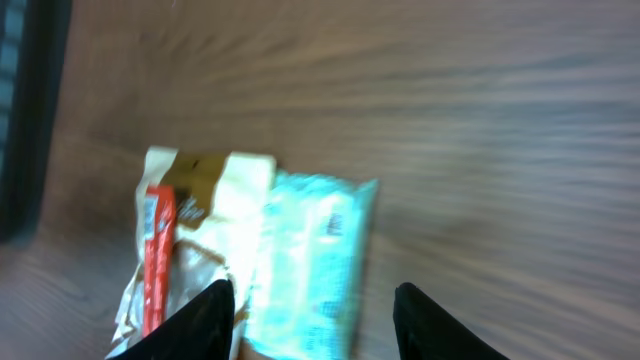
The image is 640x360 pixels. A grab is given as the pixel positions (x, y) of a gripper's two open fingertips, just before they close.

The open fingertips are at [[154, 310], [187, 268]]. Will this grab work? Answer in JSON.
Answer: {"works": false, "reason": "too_narrow"}

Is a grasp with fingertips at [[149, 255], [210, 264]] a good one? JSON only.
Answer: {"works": true}

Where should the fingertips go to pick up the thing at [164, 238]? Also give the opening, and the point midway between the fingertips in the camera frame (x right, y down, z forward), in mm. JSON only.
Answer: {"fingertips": [[138, 272], [213, 271]], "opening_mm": 82, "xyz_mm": [-113, 74, 255]}

